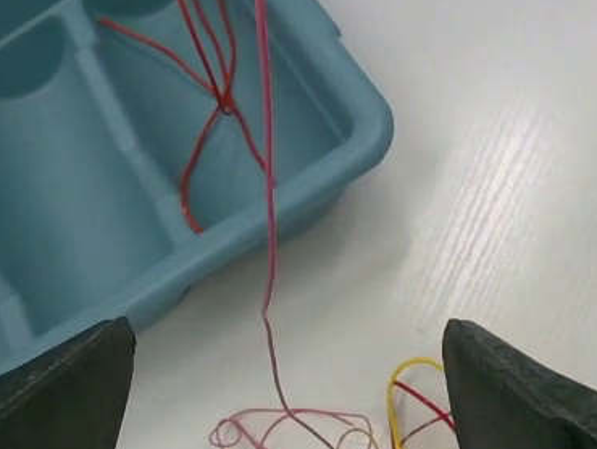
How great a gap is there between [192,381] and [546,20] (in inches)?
13.21

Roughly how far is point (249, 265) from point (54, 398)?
0.318 metres

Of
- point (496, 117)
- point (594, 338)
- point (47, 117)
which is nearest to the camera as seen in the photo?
point (594, 338)

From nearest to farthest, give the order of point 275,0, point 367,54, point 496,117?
point 275,0
point 496,117
point 367,54

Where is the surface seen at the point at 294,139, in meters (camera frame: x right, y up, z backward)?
(-0.003, 0.056, -0.429)

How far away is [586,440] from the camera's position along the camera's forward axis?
0.075 m

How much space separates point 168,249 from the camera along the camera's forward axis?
15.93 inches

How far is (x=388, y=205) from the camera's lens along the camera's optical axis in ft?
1.343

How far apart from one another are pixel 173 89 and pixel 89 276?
15.2cm

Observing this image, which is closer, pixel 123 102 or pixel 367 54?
pixel 123 102

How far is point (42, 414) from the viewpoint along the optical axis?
0.096m

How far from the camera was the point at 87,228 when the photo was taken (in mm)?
450

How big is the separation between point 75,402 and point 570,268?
323 millimetres

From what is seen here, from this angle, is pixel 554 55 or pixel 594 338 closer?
pixel 594 338

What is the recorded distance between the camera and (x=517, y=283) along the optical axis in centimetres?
36.8

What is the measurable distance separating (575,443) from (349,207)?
342 millimetres

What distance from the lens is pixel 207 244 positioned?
1.080 feet

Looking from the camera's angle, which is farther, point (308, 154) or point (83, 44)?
point (83, 44)

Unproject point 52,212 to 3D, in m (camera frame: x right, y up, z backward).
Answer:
(-0.177, 0.008, -0.458)

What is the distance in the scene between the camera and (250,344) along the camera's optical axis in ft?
1.306

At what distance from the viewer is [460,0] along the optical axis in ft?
1.489

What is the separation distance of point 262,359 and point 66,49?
29.1 centimetres

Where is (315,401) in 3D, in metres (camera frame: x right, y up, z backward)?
(0.010, -0.106, -0.373)
